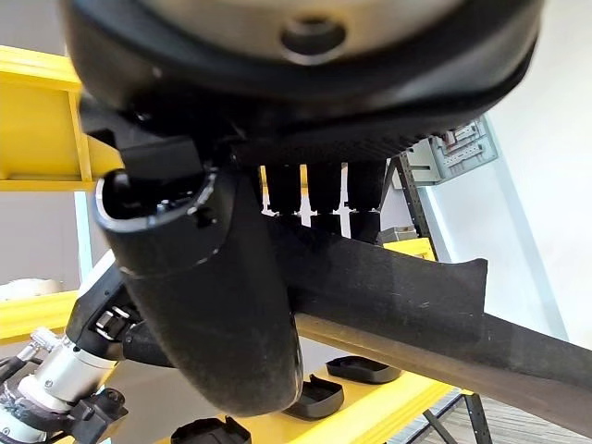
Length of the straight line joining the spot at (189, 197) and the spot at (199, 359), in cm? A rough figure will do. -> 4 cm
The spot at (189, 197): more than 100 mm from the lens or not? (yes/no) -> No
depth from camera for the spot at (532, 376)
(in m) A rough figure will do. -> 0.10 m
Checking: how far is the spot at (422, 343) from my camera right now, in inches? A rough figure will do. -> 4 in
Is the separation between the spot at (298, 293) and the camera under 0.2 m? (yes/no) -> Yes
